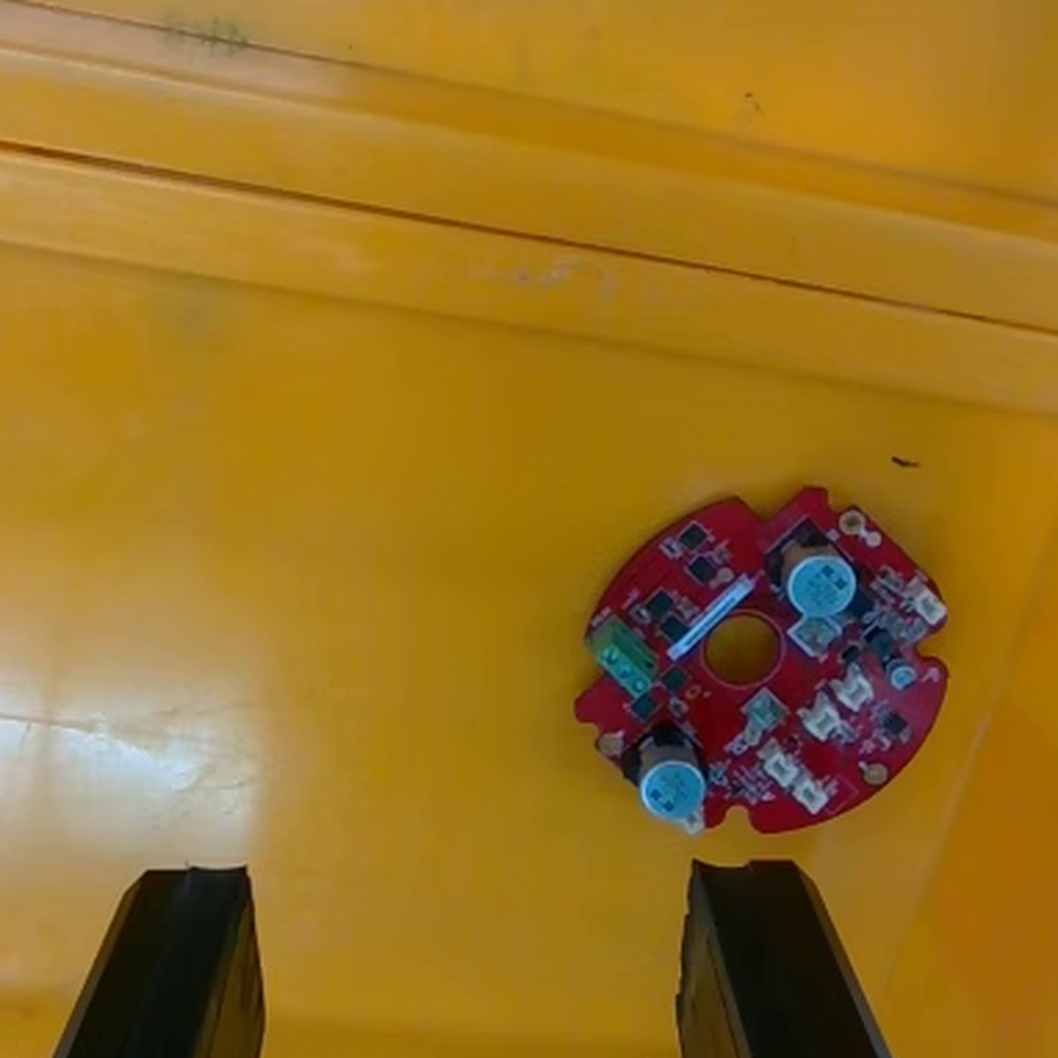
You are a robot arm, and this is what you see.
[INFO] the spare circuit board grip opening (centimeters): 9
